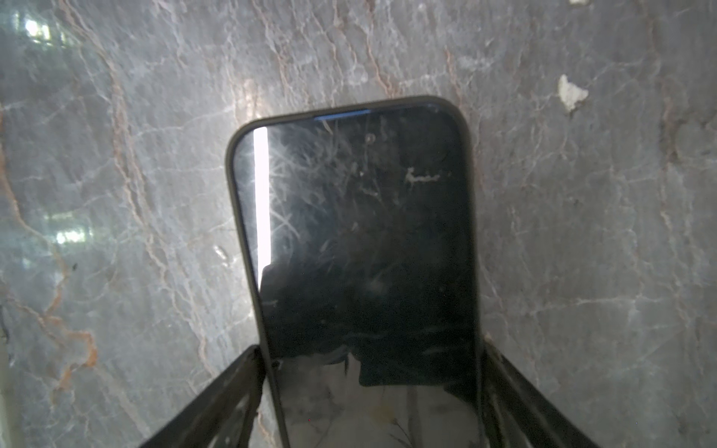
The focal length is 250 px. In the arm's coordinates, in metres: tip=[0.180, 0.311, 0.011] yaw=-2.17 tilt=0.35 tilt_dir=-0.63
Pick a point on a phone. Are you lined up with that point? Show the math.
Phone: at (349, 182)
Going straight down, the gripper lands at: (365, 359)
Offset right in the picture ≈ -0.004 m
Offset up in the picture ≈ 0.061 m
Picture right, in the arm's axes = (cos(yaw), sin(yaw)) = (cos(-2.17), sin(-2.17)) = (-0.564, -0.826)
Picture up, in the arm's axes = (-sin(yaw), cos(yaw)) = (0.826, -0.564)
Move = offset right × picture right + offset up × picture up = -0.004 × (-0.564, -0.826) + 0.061 × (0.826, -0.564) = (0.053, -0.031) m
Goal = tip + move = (0.180, 0.311) + (0.053, -0.031) = (0.233, 0.280) m
Length of the move = √(0.053² + (-0.031)²) = 0.061 m
Lined up (within 0.02 m)? 0.061 ≥ 0.02, so no
